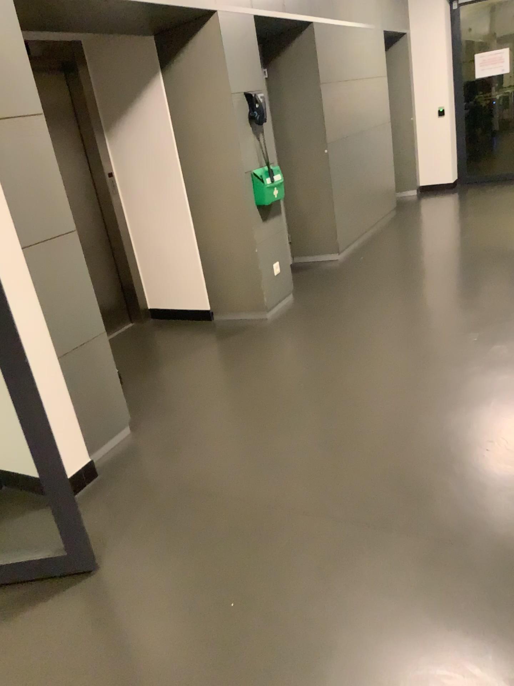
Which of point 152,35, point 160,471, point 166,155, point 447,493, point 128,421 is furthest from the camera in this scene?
point 166,155

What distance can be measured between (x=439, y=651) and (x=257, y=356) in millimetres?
2347

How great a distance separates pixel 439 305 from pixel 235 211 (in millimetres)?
1597

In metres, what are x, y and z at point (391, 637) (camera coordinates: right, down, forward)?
(0.39, 0.86, 1.63)

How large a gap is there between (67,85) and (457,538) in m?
3.92

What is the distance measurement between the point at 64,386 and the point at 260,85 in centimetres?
270

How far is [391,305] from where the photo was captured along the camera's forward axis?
166 inches

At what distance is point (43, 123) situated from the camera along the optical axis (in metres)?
2.40

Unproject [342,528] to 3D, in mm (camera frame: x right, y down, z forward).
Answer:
(317, 701, 2086)

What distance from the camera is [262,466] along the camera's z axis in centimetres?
255

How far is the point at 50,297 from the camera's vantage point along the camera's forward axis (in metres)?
2.57

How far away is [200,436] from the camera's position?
2.88m

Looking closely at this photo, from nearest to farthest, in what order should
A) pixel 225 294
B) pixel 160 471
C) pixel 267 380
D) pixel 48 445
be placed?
1. pixel 48 445
2. pixel 160 471
3. pixel 267 380
4. pixel 225 294

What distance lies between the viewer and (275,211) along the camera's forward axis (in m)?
4.43

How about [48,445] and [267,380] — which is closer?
[48,445]

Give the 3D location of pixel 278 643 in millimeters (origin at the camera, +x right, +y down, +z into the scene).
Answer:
(67, 905, 1685)

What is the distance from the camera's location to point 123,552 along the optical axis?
216 cm

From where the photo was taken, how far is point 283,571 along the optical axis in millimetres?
1940

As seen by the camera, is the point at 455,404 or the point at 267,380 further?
the point at 267,380

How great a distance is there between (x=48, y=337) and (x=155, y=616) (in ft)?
4.20

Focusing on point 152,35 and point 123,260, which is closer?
point 152,35

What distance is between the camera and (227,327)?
436 centimetres

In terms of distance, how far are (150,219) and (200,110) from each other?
95 centimetres
